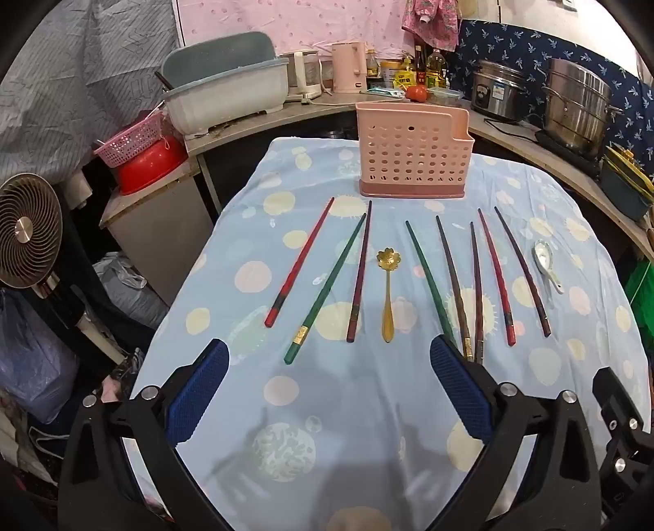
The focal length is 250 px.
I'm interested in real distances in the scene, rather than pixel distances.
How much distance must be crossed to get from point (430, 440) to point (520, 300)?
0.197m

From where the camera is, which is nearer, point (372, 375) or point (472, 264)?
point (372, 375)

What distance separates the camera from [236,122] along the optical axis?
676 millimetres

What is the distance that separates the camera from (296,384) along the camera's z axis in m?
0.202

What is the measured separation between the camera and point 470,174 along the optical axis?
43.1 cm

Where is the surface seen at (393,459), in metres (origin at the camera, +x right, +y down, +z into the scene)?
(0.051, 0.152, 0.149)

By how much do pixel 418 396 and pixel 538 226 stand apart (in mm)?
358

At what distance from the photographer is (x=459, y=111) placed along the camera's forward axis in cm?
32.4

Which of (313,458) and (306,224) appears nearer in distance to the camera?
(313,458)

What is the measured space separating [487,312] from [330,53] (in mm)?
1198

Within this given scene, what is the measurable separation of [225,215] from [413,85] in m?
1.092

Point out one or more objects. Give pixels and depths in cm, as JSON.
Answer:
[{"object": "pink utensil holder", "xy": [413, 159], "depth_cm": 34.6}]

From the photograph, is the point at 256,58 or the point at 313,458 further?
the point at 256,58

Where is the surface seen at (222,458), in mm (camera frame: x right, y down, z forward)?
(-88, 162, 151)

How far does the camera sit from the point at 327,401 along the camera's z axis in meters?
0.190

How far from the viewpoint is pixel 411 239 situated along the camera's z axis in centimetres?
32.4

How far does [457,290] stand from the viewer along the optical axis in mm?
255

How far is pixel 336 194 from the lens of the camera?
1.349ft
